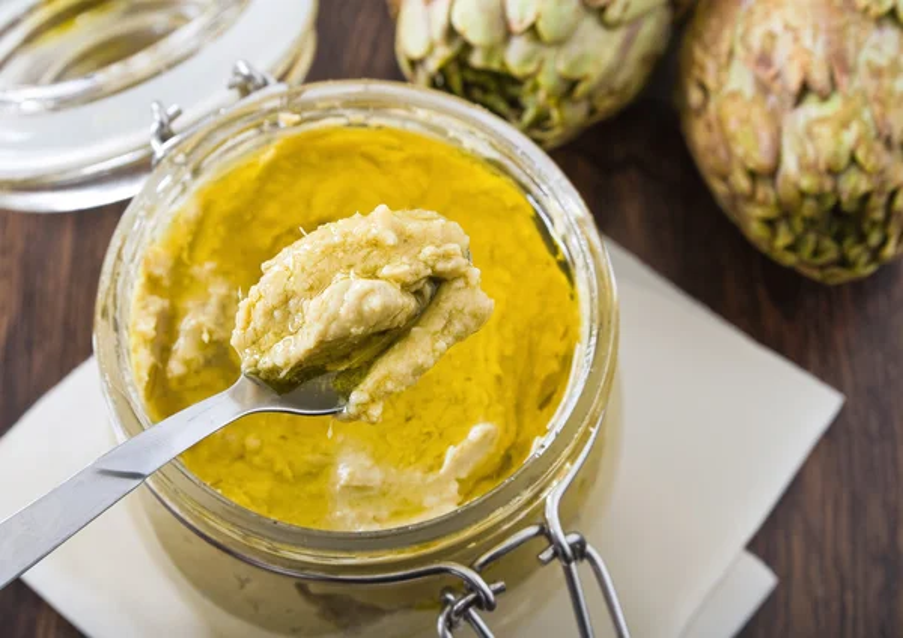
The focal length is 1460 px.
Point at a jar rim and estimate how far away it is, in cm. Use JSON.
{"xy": [565, 414], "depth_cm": 25.8}
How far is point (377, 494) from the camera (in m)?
0.261
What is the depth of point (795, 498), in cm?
33.9
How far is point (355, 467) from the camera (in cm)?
26.1
